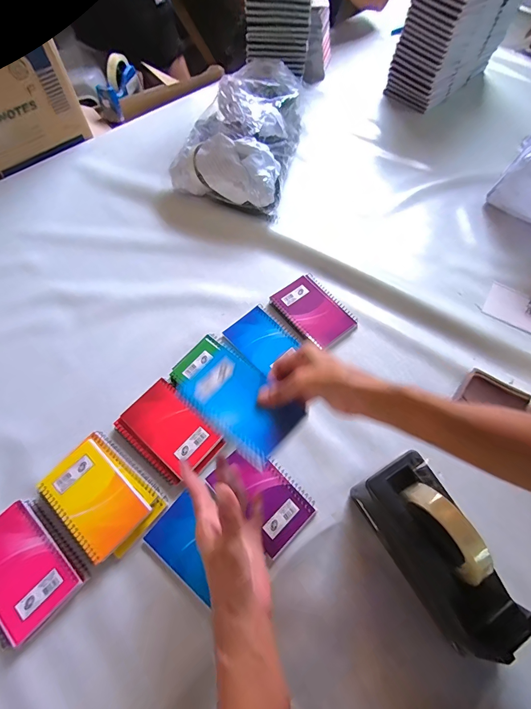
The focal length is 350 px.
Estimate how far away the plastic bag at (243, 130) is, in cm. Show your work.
Edge pixels: (270, 60), (224, 204)
Physical size ≈ 30.5 cm
Size in pixels = √((270 - 224)² + (204 - 60)²) = 151 px
Depth = focal length · physical size / size in pixels = 350 · 30.5 / 151 = 70.7 cm
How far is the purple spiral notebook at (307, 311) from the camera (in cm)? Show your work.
Edge pixels: (286, 286), (340, 340)
Physical size ≈ 13.1 cm
Size in pixels = √((340 - 286)² + (340 - 286)²) = 76 px
Depth = focal length · physical size / size in pixels = 350 · 13.1 / 76 = 60.3 cm
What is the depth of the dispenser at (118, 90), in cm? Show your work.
Edge pixels: (130, 63), (106, 121)
Physical size ≈ 18.1 cm
Size in pixels = √((130 - 106)² + (121 - 63)²) = 63 px
Depth = focal length · physical size / size in pixels = 350 · 18.1 / 63 = 100.6 cm
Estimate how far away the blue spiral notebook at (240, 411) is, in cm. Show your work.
Edge pixels: (201, 367), (285, 439)
Physical size ≈ 12.4 cm
Size in pixels = √((285 - 201)² + (439 - 367)²) = 111 px
Depth = focal length · physical size / size in pixels = 350 · 12.4 / 111 = 39.1 cm
